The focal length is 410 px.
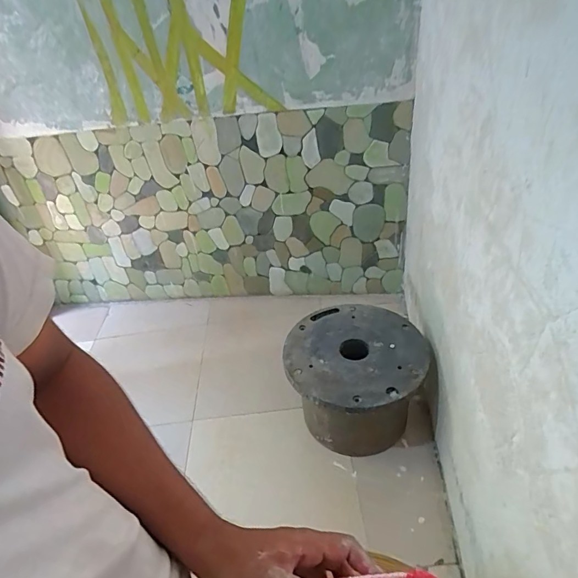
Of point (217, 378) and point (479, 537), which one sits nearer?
point (479, 537)

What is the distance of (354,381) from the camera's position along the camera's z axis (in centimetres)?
133.0

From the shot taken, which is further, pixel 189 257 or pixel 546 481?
pixel 189 257

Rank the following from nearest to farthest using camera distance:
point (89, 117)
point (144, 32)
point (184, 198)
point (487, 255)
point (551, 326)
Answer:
point (551, 326)
point (487, 255)
point (144, 32)
point (89, 117)
point (184, 198)

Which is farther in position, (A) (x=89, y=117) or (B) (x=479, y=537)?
(A) (x=89, y=117)

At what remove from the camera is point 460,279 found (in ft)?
4.031

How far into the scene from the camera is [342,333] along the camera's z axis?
1523 millimetres

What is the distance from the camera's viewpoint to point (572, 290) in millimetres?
555

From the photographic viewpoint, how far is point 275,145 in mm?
1790

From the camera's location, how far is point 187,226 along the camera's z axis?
2.074 meters

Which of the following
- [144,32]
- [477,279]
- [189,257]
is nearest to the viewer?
[477,279]

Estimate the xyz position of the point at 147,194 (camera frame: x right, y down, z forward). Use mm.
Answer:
(-682, -457, 1986)

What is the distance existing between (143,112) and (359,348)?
130.2 cm

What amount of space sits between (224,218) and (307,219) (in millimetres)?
406

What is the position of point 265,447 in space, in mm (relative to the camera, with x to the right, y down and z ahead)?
(-91, 621, 1614)

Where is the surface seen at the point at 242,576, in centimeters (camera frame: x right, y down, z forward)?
(-3.5, 21.5, 30.9)

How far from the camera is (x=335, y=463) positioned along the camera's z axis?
1.503m

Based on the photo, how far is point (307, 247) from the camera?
214.5 cm

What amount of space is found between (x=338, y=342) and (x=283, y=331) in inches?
25.48

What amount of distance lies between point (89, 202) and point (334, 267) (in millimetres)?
1276

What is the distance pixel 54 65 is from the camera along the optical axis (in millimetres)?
1600

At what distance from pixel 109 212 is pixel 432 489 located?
1.861 m

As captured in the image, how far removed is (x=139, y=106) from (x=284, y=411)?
1376mm
